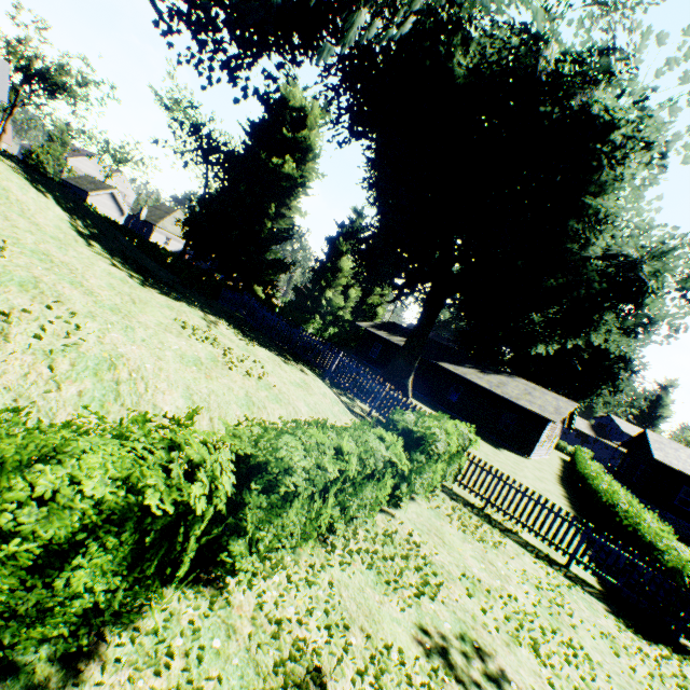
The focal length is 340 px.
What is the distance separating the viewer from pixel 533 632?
6.23m

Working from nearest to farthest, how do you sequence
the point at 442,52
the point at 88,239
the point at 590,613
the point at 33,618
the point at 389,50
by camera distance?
the point at 33,618 < the point at 590,613 < the point at 88,239 < the point at 389,50 < the point at 442,52

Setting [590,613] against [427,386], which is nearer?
[590,613]

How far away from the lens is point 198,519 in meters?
3.40

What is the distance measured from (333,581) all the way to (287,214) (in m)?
38.1

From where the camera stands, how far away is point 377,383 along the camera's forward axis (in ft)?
44.7

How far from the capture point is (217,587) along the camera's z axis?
4148mm

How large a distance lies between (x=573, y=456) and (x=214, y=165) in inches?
2040

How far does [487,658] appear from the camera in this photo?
5113mm

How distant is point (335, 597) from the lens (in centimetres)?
484

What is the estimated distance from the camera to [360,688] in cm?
376

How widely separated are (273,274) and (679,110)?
32.3 metres

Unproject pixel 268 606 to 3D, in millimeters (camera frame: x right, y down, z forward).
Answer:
(-931, 3203, 4227)

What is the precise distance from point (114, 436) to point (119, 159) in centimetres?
8388

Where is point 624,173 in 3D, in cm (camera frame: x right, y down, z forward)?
(1252, -769, 1544)

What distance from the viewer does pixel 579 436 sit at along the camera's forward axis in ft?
229

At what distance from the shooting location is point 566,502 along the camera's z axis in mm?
18281

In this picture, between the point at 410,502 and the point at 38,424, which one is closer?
the point at 38,424

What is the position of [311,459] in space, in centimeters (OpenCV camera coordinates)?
(-43, 145, 436)

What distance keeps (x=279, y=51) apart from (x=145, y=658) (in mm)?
22374

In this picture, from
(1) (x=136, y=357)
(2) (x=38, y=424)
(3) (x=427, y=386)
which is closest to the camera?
(2) (x=38, y=424)

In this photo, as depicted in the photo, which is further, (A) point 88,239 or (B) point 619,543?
(A) point 88,239

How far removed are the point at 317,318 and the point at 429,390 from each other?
1557 cm
